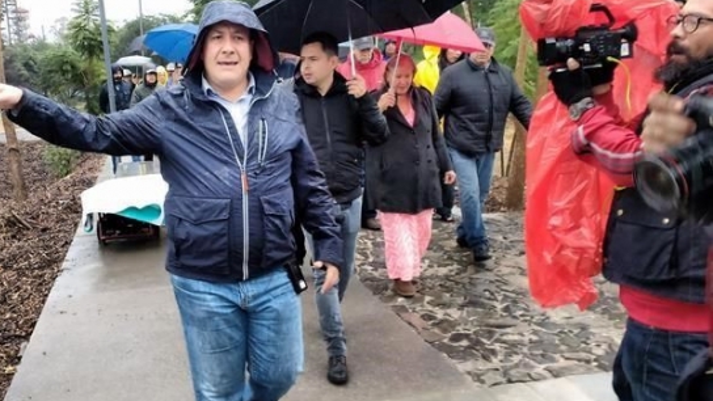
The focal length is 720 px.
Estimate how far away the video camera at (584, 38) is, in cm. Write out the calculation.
Endpoints: (538, 40), (636, 39)
Actual size ≈ 31.2 cm
Size in pixels = √((636 − 538)² + (40 − 39)²) = 98 px
Distance from the camera = focal length × actual size ÷ size in pixels = 720 × 31.2 ÷ 98 = 229.2 cm
